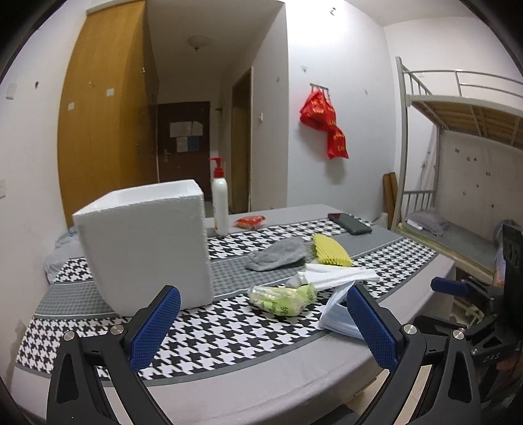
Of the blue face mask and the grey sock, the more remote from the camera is the grey sock.
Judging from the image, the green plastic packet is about 91 millimeters long.
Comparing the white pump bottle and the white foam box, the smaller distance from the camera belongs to the white foam box.
